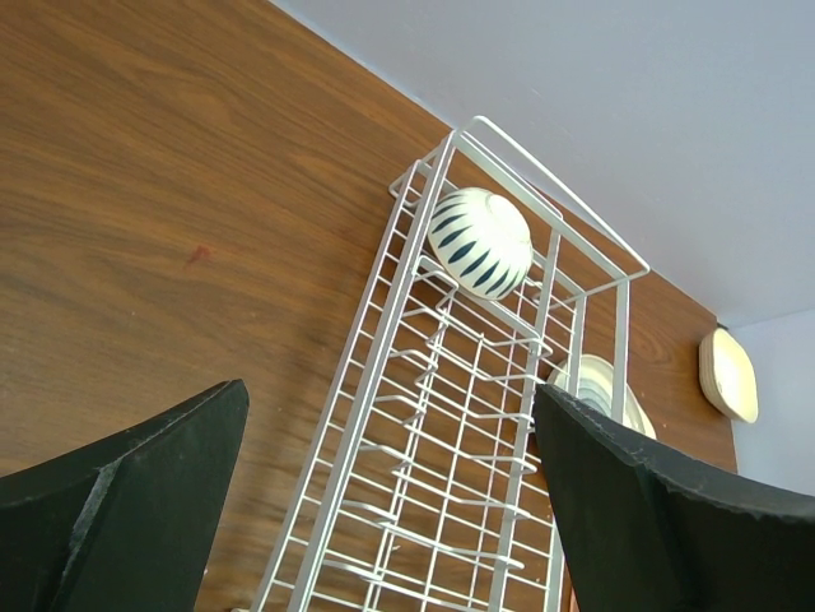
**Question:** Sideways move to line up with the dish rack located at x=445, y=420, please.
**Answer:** 37 mm right

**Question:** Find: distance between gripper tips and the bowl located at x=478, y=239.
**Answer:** 292 mm

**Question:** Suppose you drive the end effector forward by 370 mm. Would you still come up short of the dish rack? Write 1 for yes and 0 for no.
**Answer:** 0

